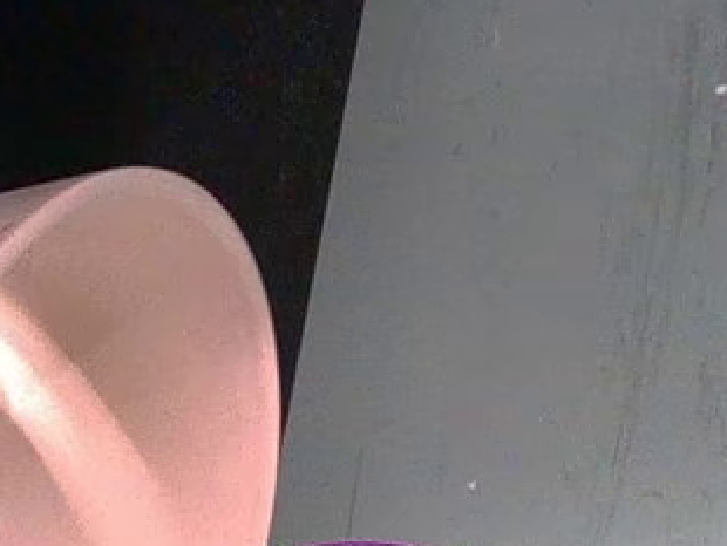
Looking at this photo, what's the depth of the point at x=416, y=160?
Roughly 780 millimetres
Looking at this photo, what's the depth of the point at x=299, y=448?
Roughly 744 millimetres
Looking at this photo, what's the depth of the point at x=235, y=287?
Roughly 203 millimetres
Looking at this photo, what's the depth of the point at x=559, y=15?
Roughly 781 millimetres
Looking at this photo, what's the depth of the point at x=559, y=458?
Roughly 689 millimetres
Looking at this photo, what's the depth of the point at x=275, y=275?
Roughly 409 millimetres
